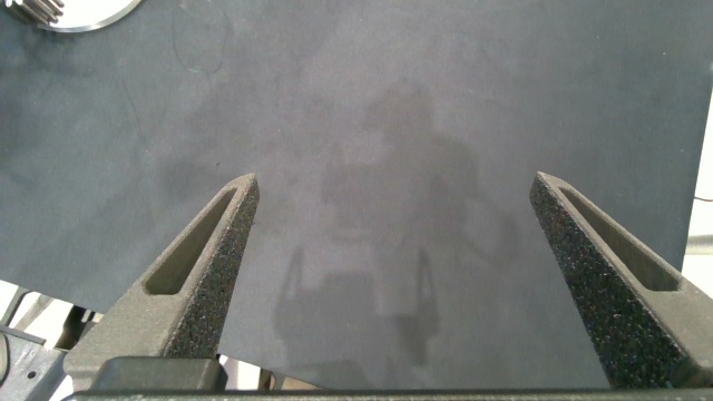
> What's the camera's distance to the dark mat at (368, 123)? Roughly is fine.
32 cm.
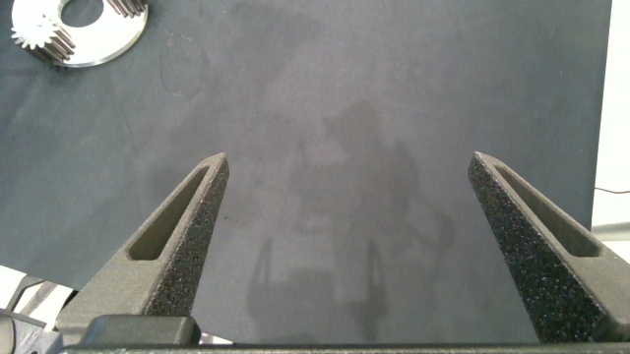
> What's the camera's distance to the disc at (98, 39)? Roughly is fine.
34 cm.
